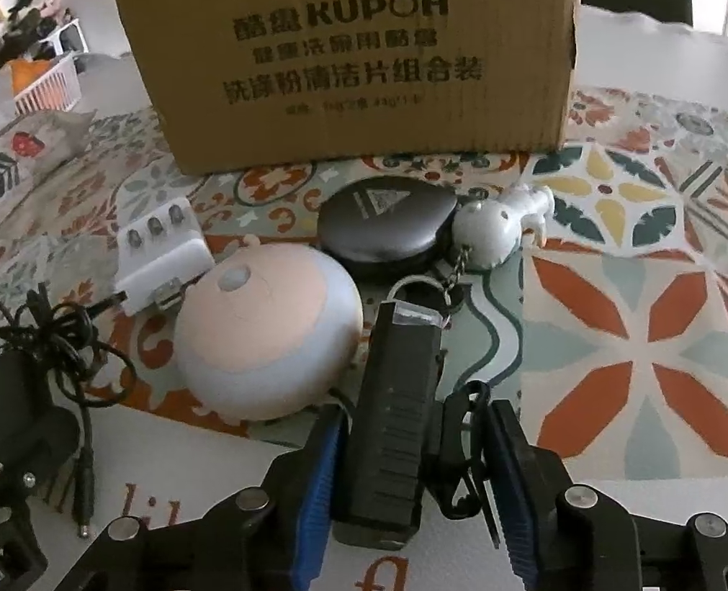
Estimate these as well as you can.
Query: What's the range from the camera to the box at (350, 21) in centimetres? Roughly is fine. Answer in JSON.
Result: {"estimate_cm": 18}
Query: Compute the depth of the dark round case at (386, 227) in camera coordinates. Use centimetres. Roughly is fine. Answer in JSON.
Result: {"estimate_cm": 17}
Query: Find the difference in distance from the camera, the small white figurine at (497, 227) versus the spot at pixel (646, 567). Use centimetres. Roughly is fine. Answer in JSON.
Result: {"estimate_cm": 10}
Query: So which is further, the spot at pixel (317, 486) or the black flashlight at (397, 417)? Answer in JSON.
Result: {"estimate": "black flashlight at (397, 417)"}
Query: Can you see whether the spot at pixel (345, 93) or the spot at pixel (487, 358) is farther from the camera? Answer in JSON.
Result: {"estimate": "spot at pixel (345, 93)"}
